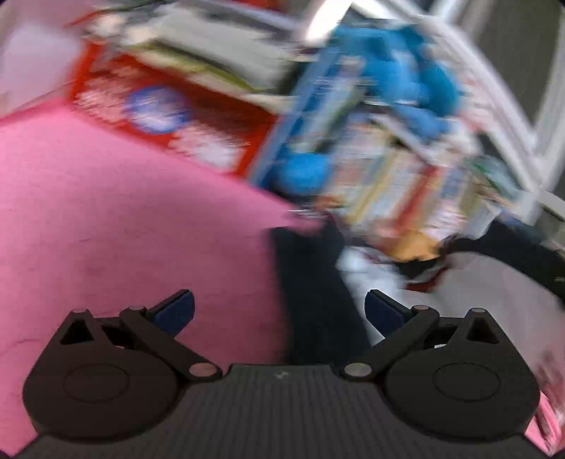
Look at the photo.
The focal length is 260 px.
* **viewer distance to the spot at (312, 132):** 42 cm
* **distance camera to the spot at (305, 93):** 38 cm
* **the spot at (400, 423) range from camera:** 4 cm
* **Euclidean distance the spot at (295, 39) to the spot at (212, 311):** 39 cm
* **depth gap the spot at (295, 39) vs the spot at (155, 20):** 9 cm
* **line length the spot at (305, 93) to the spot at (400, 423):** 43 cm
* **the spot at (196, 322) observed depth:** 17 cm
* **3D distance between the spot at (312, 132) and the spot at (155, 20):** 31 cm
